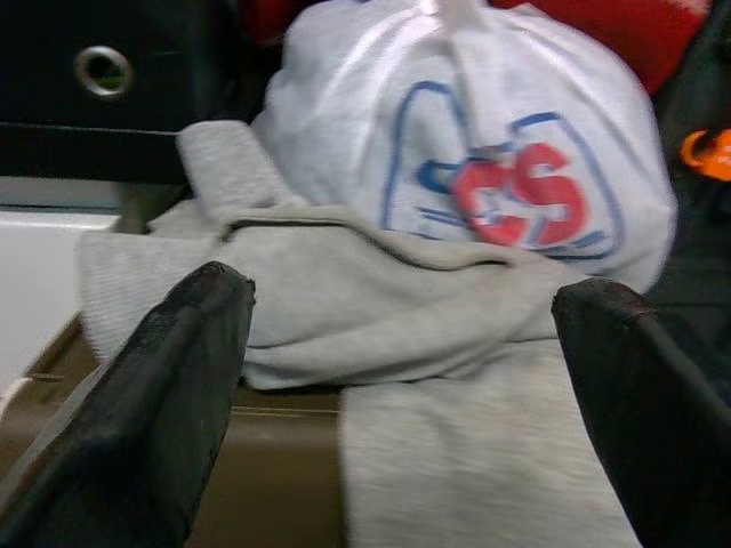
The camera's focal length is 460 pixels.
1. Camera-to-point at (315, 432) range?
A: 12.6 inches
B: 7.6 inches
B
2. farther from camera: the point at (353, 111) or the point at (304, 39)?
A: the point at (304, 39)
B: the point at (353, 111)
A
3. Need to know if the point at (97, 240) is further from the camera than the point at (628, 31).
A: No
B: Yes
A
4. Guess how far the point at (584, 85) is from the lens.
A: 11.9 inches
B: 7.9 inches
A
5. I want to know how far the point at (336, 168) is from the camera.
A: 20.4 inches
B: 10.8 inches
B
